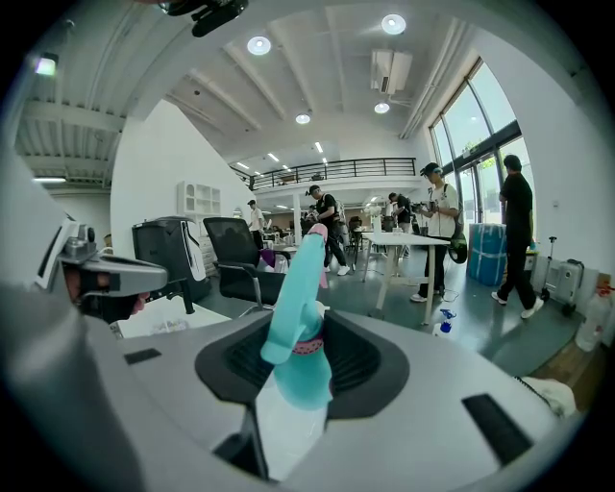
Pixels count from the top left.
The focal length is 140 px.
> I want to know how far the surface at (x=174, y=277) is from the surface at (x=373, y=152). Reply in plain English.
The vector from the surface at (x=174, y=277) to the surface at (x=373, y=152) has a length of 22.4 ft.
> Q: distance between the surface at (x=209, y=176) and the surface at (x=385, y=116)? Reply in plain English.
Taking depth into account, the surface at (x=209, y=176) and the surface at (x=385, y=116) are 21.7 ft apart.
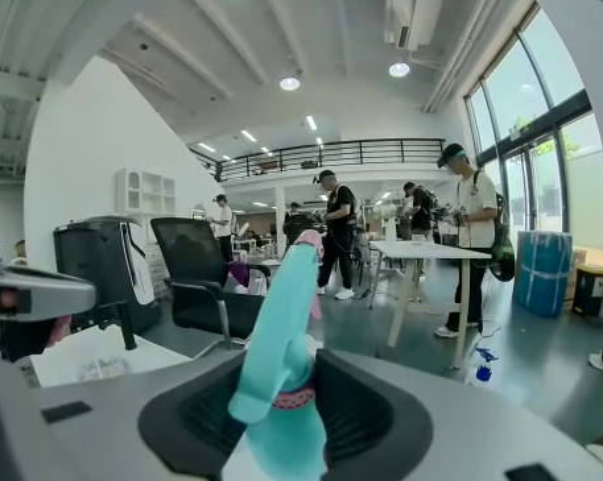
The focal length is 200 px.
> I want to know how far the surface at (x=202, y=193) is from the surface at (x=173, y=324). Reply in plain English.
The vector from the surface at (x=202, y=193) to the surface at (x=173, y=324) has a length of 10.6 ft.
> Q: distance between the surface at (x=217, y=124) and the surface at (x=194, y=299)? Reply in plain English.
Taking depth into account, the surface at (x=217, y=124) and the surface at (x=194, y=299) are 22.4 ft apart.
